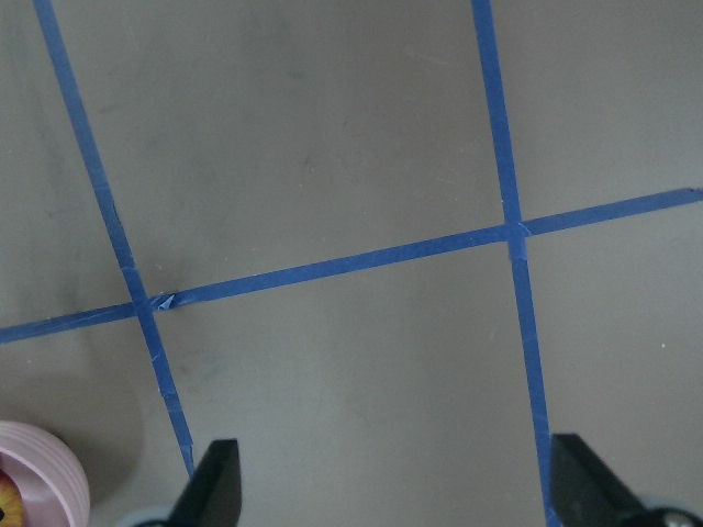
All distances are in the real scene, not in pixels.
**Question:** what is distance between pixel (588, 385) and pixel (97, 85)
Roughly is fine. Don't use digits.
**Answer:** Three hundred fifty-four millimetres.

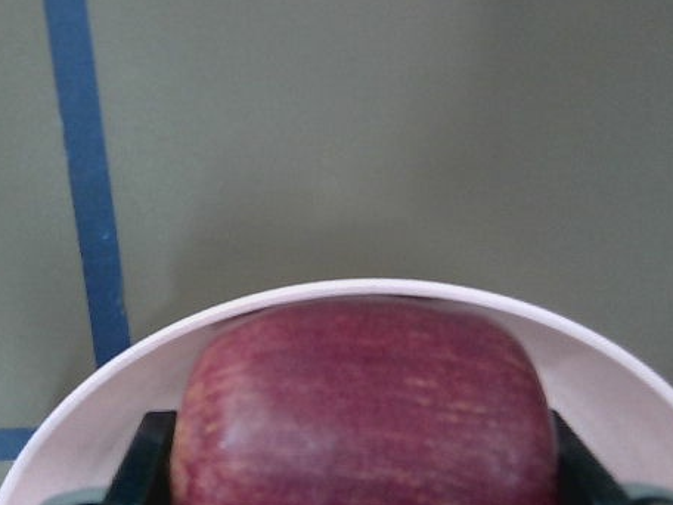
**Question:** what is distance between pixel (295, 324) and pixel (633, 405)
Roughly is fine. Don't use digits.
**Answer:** Ninety millimetres.

